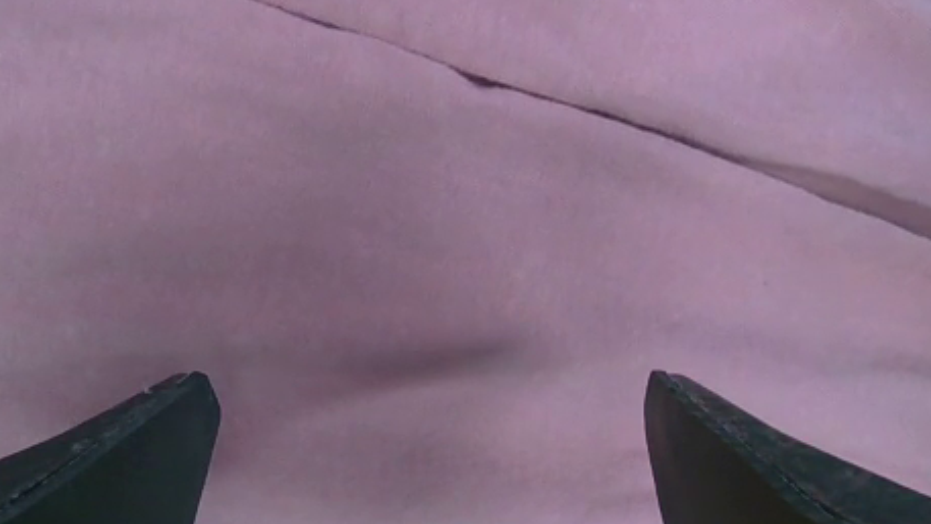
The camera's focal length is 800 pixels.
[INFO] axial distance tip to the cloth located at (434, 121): 4.7 centimeters
